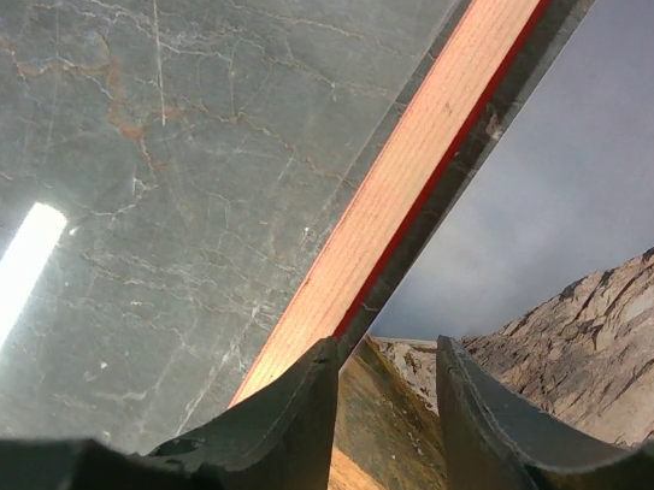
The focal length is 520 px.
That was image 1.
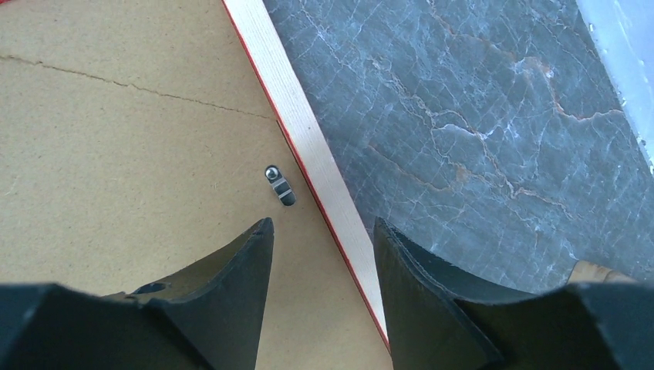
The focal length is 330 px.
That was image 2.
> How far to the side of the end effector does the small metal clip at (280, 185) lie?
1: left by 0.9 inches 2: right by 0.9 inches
1
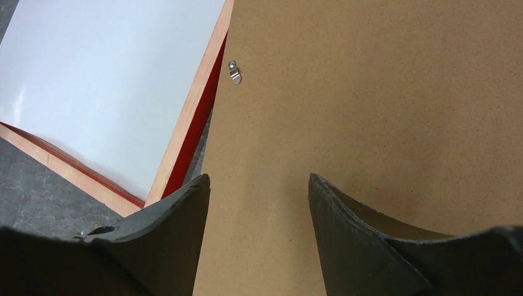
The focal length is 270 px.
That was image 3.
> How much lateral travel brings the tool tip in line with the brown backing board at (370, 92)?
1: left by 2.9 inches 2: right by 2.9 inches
2
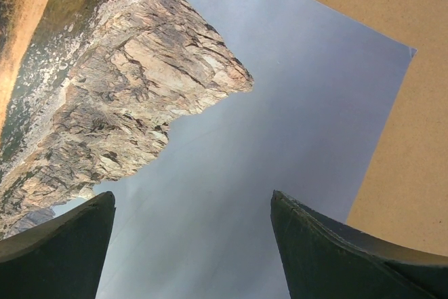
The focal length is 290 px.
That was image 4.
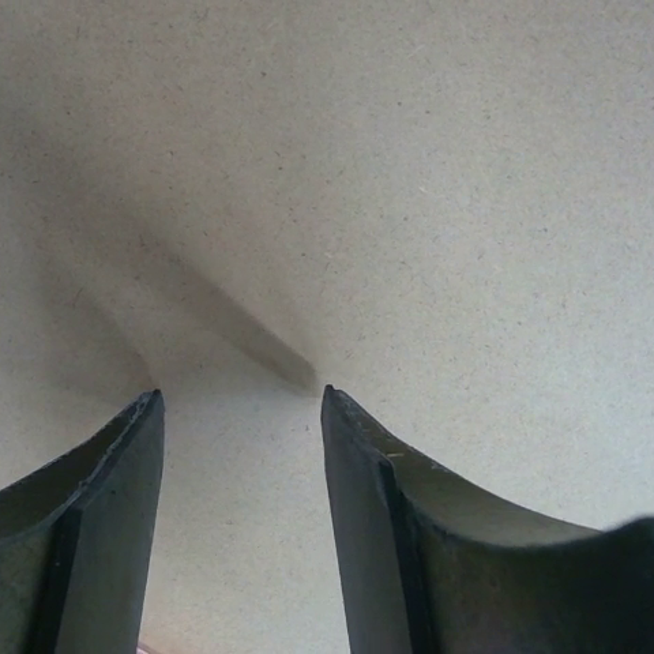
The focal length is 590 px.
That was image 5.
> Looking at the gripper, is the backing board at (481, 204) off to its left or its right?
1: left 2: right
2
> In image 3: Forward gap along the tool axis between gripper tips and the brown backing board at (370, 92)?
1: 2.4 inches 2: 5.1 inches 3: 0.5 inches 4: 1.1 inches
1
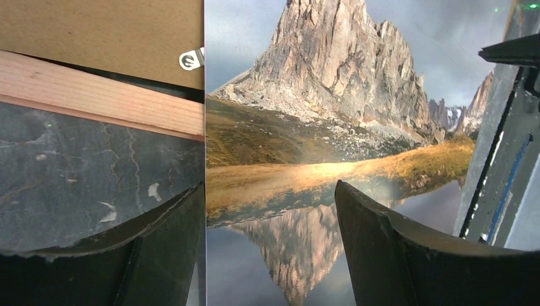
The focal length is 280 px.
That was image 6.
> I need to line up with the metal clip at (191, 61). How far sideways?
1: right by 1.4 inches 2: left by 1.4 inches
2
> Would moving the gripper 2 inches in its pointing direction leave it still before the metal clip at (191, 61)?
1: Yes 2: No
2
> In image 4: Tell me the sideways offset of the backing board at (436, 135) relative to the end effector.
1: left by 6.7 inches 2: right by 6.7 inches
2
